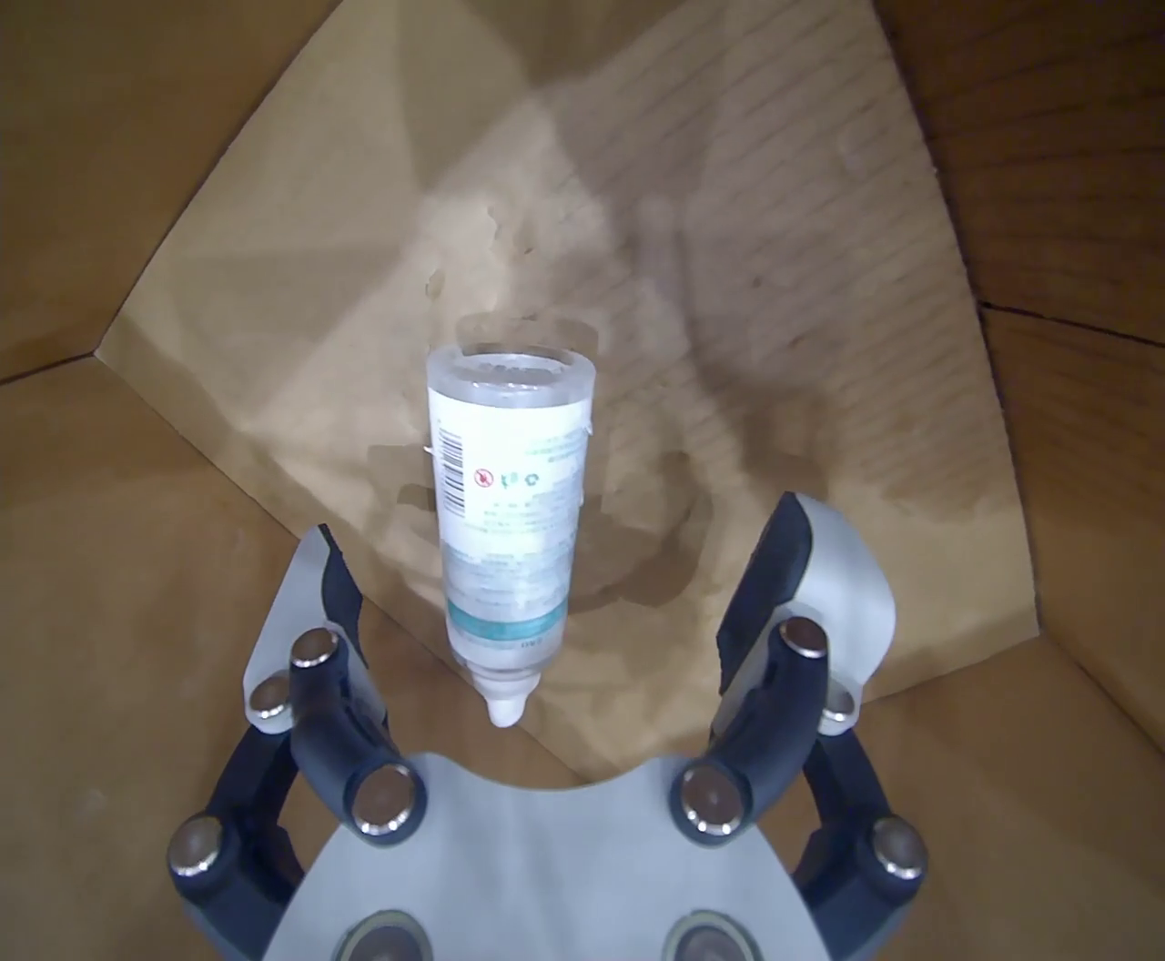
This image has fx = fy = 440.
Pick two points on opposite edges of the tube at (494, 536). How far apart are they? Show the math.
Real size ≈ 3.6 cm
Edges: (440, 534), (575, 540)
Size in the image = √((575 − 440)² + (540 − 534)²) = 135 px
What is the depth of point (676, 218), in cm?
10.3
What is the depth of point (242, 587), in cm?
14.0
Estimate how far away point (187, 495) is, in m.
0.138
